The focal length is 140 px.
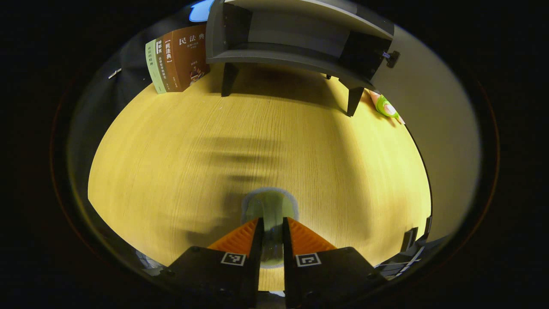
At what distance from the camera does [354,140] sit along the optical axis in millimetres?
267

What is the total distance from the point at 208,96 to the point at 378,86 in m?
0.404

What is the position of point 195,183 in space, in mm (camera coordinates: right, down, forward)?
(-125, 48, 190)

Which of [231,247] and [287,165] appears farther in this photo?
[287,165]

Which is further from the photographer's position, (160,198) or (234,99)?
(234,99)

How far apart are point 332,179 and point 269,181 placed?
0.355 ft

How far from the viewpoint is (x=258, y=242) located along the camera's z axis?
0.321 ft

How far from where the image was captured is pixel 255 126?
0.257 m

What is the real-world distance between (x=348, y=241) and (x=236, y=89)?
1.484 ft

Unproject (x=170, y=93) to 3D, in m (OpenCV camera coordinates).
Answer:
(-0.337, -0.236, 0.306)

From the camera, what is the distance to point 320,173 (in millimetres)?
221

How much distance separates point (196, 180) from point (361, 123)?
40.0cm

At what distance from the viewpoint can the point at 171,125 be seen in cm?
24.3

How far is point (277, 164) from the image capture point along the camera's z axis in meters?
0.222

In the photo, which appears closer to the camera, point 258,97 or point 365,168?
point 365,168

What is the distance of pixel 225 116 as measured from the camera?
26.4cm

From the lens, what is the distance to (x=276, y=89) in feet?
1.080
